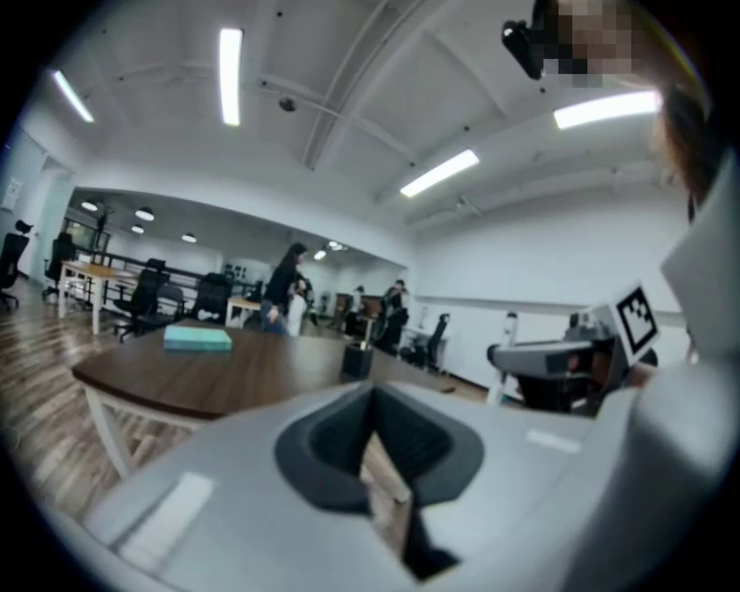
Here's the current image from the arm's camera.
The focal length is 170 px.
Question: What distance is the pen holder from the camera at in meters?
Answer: Around 0.60 m.

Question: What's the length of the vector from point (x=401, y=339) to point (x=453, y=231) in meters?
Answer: Around 2.54 m.

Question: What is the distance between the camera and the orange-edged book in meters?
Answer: Not in view.

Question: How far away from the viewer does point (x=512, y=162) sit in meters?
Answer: Around 1.69 m.

